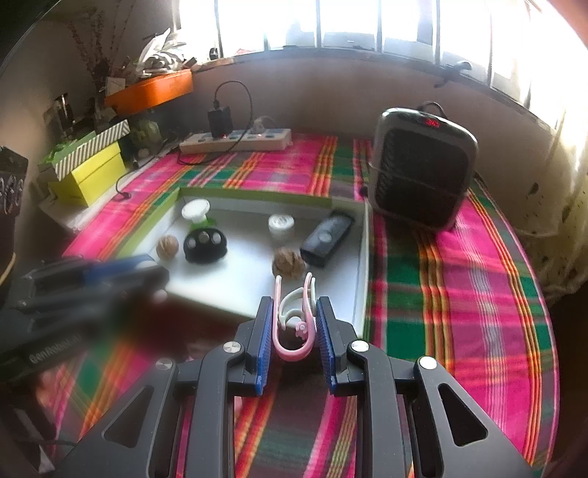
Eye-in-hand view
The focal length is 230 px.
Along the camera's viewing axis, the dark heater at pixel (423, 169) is 19.4 centimeters out.
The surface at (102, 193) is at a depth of 37.8 centimeters.
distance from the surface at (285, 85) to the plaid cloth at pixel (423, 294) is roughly 53.4 centimeters
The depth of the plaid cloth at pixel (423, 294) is 18.6 centimeters.
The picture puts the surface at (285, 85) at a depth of 45.2 centimeters.
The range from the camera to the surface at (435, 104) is 18.8 centimeters.
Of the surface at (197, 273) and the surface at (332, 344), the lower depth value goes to the surface at (332, 344).
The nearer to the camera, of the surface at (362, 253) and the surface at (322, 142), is the surface at (362, 253).
